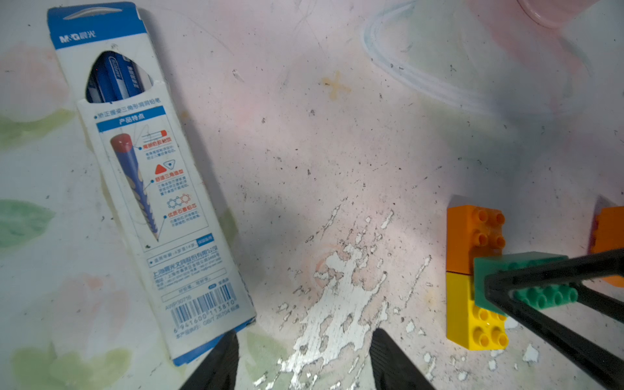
Is the pink cup sitting left or right of the fingertips?

right

Is the orange brick located at (475, 239) sitting left or right of the fingertips?

right

Is the pencil pack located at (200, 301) sitting left or right of the fingertips?

left

Is the yellow lego brick located at (475, 327) sitting left or right of the fingertips?

right

